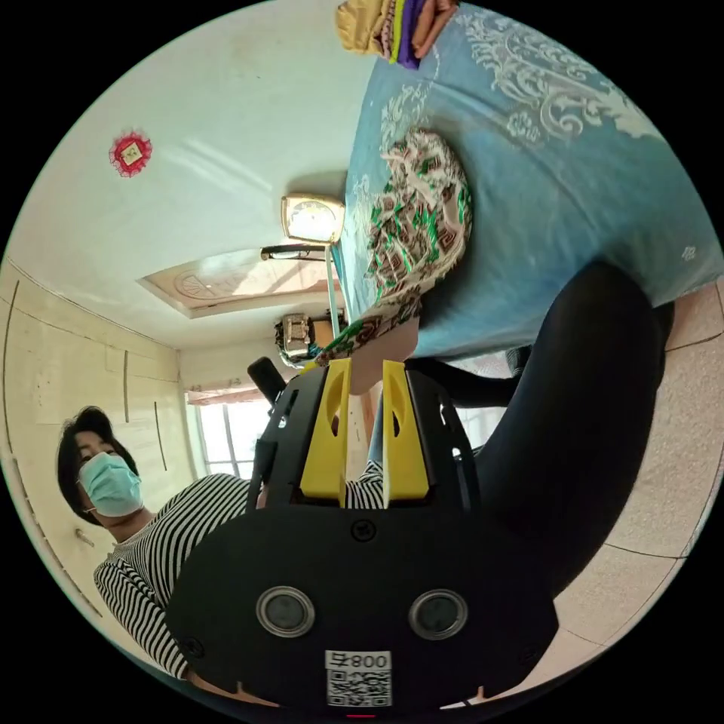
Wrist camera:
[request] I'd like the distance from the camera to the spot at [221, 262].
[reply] roughly 143.0 centimetres
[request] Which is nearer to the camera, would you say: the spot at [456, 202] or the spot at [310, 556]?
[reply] the spot at [310, 556]
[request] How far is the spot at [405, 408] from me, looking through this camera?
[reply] roughly 8.6 centimetres
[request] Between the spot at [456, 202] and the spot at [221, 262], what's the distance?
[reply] roughly 189.9 centimetres
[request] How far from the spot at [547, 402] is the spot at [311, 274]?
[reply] roughly 211.3 centimetres
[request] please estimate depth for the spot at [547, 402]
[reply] roughly 12.9 centimetres
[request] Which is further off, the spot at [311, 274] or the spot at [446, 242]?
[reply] the spot at [311, 274]
